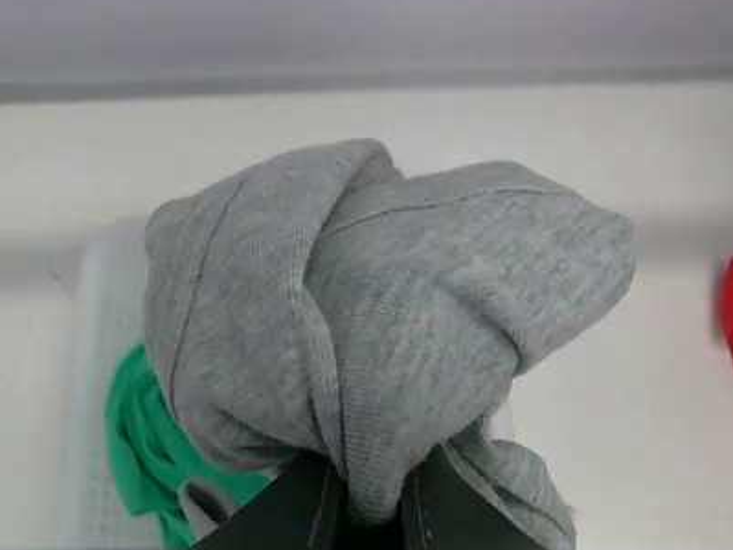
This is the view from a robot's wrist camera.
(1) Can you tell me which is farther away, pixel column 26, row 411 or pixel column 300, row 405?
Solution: pixel column 26, row 411
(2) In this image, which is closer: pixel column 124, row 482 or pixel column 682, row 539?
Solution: pixel column 124, row 482
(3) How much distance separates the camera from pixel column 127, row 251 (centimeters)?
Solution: around 48.3 cm
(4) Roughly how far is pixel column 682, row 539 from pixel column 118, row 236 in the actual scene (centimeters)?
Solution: around 44.5 cm
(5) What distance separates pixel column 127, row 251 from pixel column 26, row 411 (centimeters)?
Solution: around 16.0 cm
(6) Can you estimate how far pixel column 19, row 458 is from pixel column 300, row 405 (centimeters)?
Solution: around 49.2 cm
